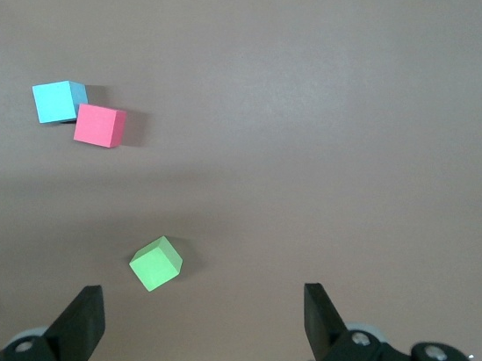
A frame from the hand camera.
how far ahead along the gripper direction is the green cube at pixel (156, 263)
I need it in centimetres. No need to be exact.
Answer: Roughly 38 centimetres ahead of the tips.
For the green cube at pixel (156, 263), what's the left/right correction for the gripper in centimetres? No need to be exact.
Answer: Approximately 10 centimetres left.
Work out how the tool tip must move in its own frame to touch the pink block at pixel (99, 126). I need it in centimetres. No need to be exact.
Answer: About 19 centimetres left, 8 centimetres up and 38 centimetres forward.
